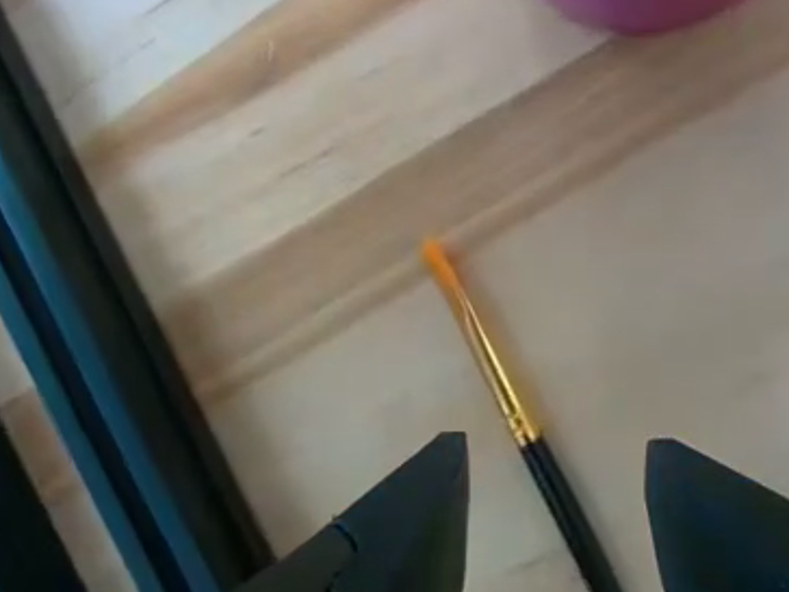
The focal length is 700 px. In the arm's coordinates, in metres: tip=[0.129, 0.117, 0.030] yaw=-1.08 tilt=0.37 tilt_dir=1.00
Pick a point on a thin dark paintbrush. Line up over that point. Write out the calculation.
Thin dark paintbrush: pixel (581, 541)
Where the gripper would land: (575, 431)
Error right in the image ≈ 0.001 m
Error up in the image ≈ -0.023 m
Image right, in the arm's axes = (cos(yaw), sin(yaw)) = (cos(-1.08), sin(-1.08)) = (0.471, -0.882)
Image up, in the arm's axes = (-sin(yaw), cos(yaw)) = (0.882, 0.471)
Move = error right · image right + error up · image up = 0.001 · (0.471, -0.882) + (-0.023) · (0.882, 0.471) = (-0.020, -0.012) m
Target = tip + move = (0.129, 0.117) + (-0.020, -0.012) = (0.109, 0.105) m
Distance to move = √((-0.020)² + (-0.012)²) = 0.023 m
Already lined up (within 0.02 m)? 0.023 ≥ 0.02, so no
